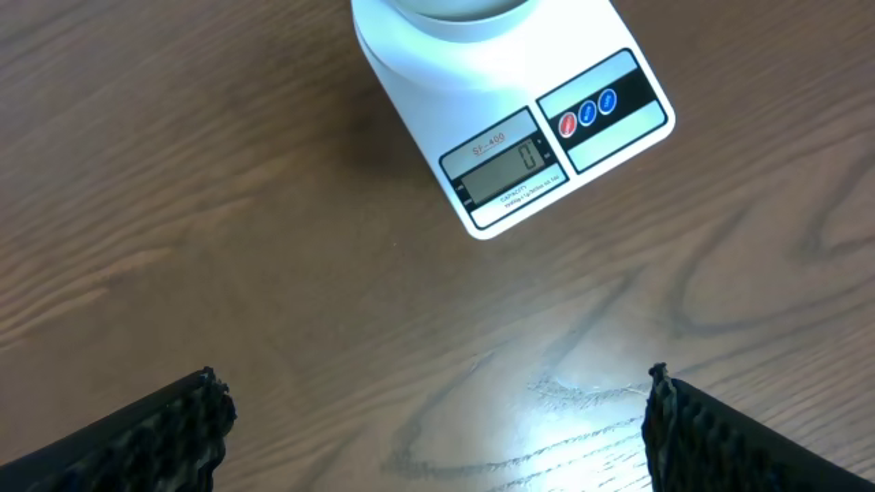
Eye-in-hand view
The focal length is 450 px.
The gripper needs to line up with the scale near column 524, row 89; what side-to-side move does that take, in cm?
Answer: That's 5.3 cm right.
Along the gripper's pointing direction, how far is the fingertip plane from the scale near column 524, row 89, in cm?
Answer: About 22.7 cm along the axis.
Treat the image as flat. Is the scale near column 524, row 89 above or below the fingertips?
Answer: In the image, the scale near column 524, row 89 is above the fingertips.
